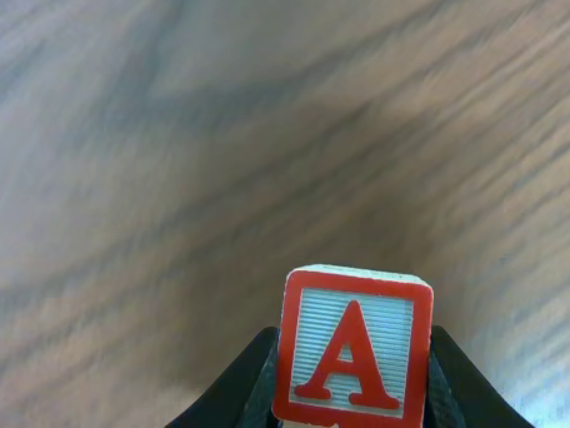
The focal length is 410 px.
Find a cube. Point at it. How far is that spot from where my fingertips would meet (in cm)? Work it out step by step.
Where the fingertips would meet: at (343, 347), depth ≈ 9.5 cm
Cube: at (353, 347), depth ≈ 7.8 cm
Forward = object depth - fingertip depth = 7.8 - 9.5 = -1.7 cm
Right of the fingertips ≈ 0.2 cm
Down from the fingertips ≈ -0.6 cm
Straight-line distance = √(forward² + right² + down²) = √((-1.7)² + 0.2² + (-0.6)²) = 1.8 cm
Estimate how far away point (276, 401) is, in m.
0.079
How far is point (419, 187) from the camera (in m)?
0.113
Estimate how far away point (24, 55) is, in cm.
13.5
